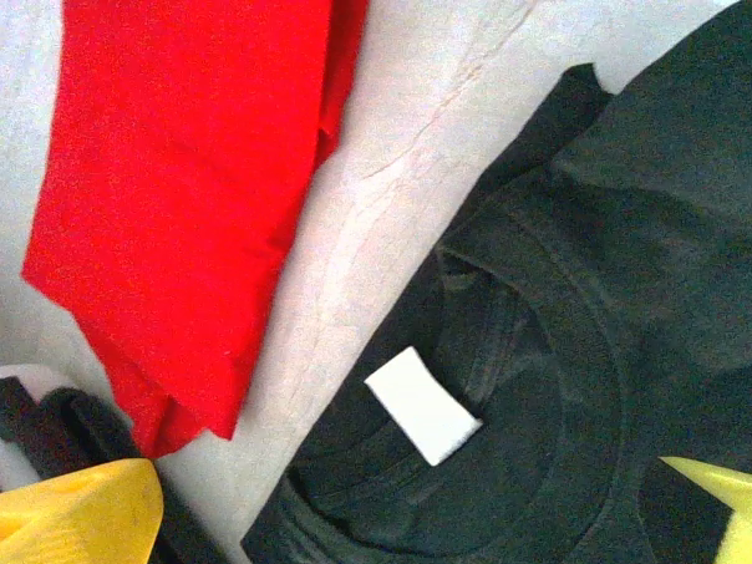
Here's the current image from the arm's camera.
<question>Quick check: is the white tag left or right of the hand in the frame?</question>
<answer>Right.</answer>
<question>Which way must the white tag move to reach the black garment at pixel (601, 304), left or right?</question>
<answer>Right.</answer>
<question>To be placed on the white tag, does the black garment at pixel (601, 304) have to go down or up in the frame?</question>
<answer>Down.</answer>
